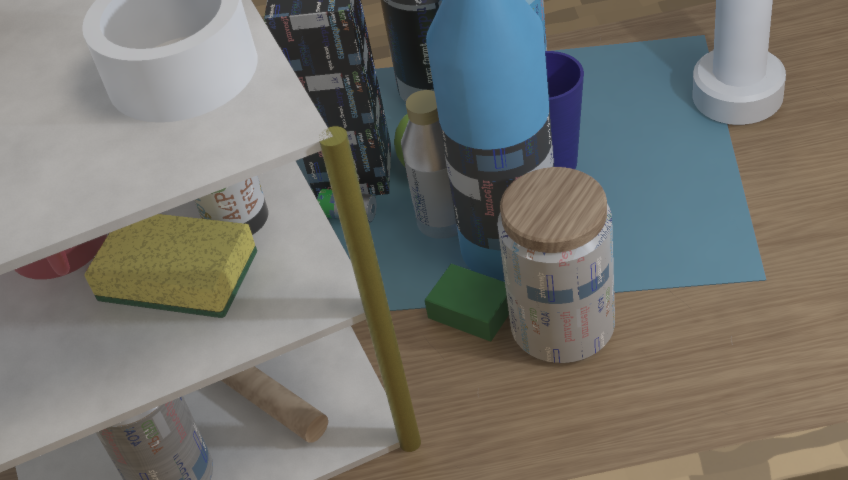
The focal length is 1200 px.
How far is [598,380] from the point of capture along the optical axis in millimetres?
952

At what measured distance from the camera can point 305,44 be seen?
1.003 meters

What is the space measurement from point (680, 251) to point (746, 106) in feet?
0.566

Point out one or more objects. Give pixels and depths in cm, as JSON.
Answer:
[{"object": "sponge", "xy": [173, 265], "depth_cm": 82.9}, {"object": "jar", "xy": [558, 263], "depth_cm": 87.4}]

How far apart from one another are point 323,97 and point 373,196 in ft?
0.360

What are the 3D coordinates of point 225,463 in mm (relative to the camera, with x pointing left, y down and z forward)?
(155, 175, 935)

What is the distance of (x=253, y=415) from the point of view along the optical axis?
3.161 feet

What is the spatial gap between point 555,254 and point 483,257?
0.507 ft

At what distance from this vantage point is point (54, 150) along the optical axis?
2.393 feet

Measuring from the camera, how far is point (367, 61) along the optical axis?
3.474 feet

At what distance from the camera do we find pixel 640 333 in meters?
0.979

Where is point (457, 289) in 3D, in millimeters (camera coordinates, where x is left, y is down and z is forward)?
(-28, 41, 1002)

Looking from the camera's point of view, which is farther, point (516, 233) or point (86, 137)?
point (516, 233)

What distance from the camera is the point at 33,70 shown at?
2.592 feet

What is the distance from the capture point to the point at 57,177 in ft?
2.334

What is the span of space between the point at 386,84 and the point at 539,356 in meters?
0.402

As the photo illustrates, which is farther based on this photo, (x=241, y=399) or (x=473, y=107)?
(x=241, y=399)

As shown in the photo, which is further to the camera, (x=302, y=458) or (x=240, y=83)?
(x=302, y=458)
